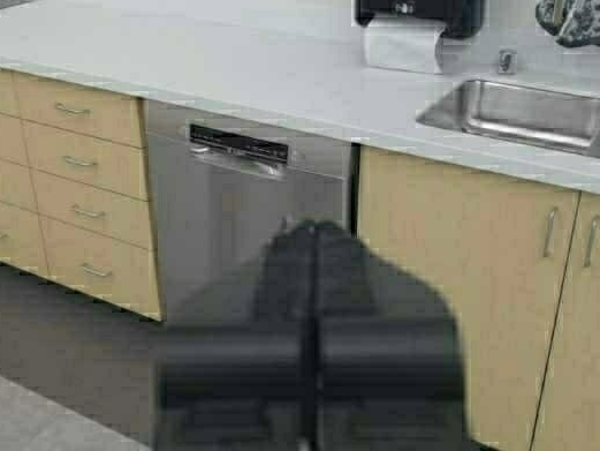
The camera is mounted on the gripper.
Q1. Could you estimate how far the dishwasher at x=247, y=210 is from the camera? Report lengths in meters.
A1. 1.62m

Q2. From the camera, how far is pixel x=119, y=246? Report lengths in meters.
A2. 1.92m

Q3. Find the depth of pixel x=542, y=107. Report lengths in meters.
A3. 1.59m

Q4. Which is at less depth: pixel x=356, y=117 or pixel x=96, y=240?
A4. Pixel x=356, y=117

